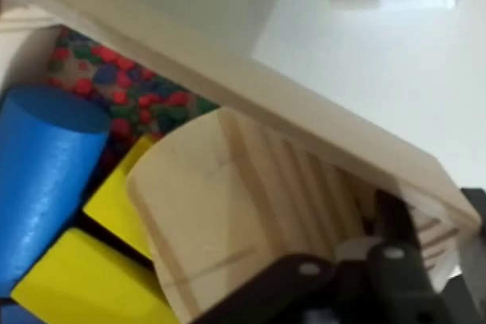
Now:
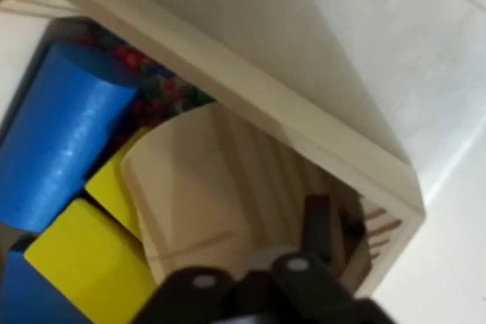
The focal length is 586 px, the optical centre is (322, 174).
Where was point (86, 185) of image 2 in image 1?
moved
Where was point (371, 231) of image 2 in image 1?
moved
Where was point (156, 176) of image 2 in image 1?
moved
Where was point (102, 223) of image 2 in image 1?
moved
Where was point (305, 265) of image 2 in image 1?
on the gripper
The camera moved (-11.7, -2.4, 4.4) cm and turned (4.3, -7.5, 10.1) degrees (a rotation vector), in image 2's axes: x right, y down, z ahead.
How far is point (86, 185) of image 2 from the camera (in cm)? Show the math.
In image 1: it moved, so can't triangulate
Depth by eye ~ 19.9 cm
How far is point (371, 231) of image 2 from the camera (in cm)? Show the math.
In image 1: it moved, so can't triangulate
Depth by eye ~ 15.3 cm
